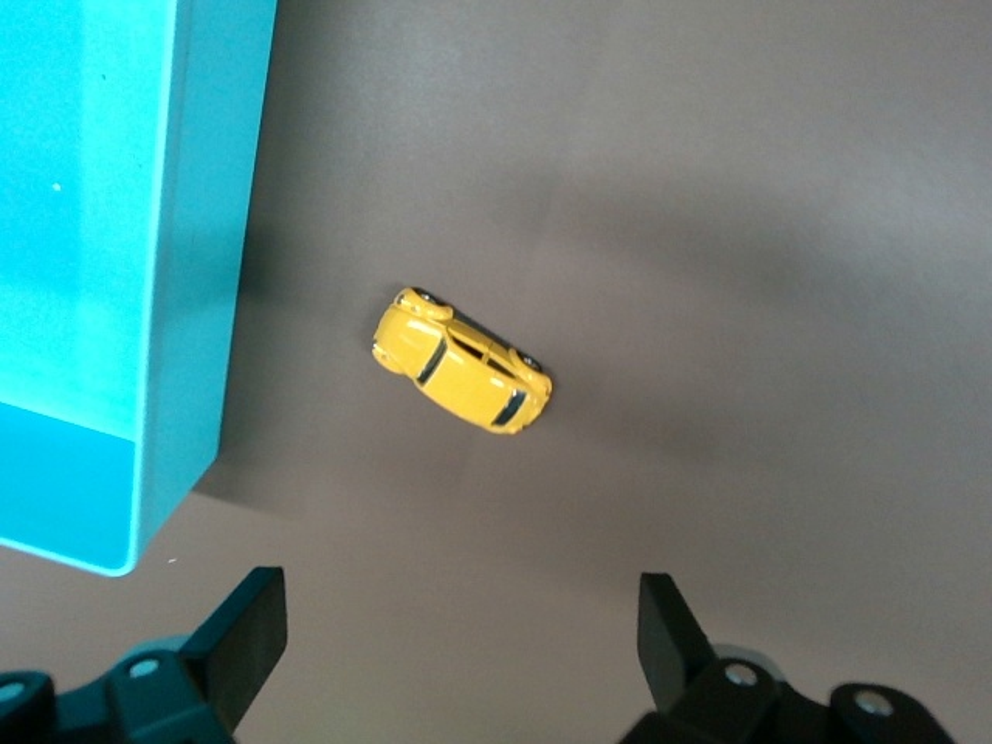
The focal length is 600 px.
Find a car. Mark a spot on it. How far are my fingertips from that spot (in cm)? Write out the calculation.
Where the fingertips would meet: at (463, 605), depth ≈ 16.4 cm
Car: at (462, 382), depth ≈ 32.7 cm
Forward = object depth - fingertip depth = 32.7 - 16.4 = 16.3 cm
Right of the fingertips ≈ -1.0 cm
Down from the fingertips ≈ -6.0 cm
Distance = √(forward² + right² + down²) = √(16.3² + (-1.0)² + (-6.0)²) = 17.4 cm
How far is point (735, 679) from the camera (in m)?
0.104
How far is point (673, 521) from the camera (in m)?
0.387
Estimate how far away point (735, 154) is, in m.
0.305
